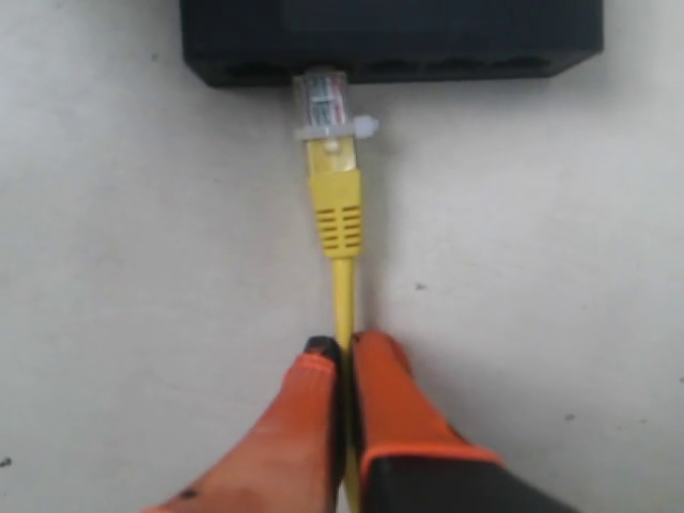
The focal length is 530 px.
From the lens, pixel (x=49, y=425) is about 12.9cm away.
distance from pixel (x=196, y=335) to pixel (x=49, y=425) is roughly 4.1cm
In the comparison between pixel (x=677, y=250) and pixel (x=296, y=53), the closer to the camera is pixel (x=296, y=53).
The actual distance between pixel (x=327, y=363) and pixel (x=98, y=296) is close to 6.3cm.
